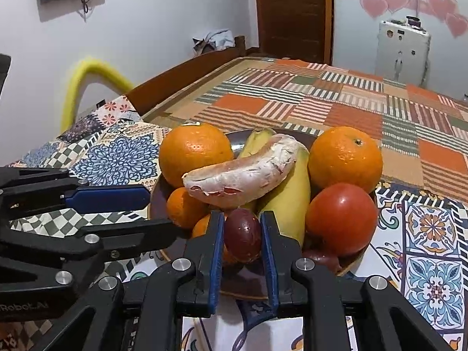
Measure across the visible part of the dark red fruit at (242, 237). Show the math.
True span ≈ 2.7 cm
Endpoints: (242, 208), (242, 263)
Span in the image = 263 − 208 = 55 px
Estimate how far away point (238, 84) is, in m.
0.959
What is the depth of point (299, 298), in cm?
6.6
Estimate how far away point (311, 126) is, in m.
0.671
